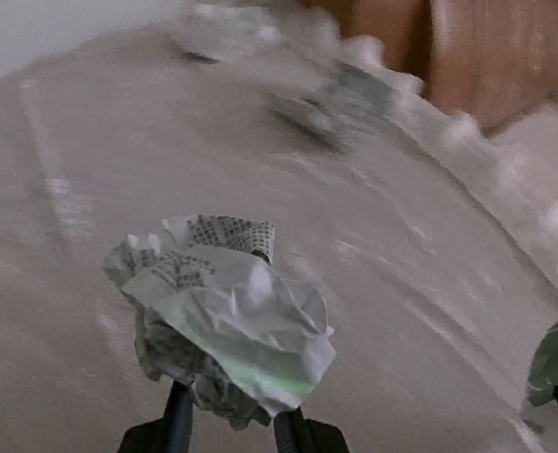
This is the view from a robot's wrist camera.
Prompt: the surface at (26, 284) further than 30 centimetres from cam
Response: no

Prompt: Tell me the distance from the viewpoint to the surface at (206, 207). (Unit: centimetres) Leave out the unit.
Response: 25.4

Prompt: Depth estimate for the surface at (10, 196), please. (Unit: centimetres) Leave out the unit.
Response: 23.3

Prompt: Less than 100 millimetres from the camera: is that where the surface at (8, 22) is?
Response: no

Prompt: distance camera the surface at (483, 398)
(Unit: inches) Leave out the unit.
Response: 8.1

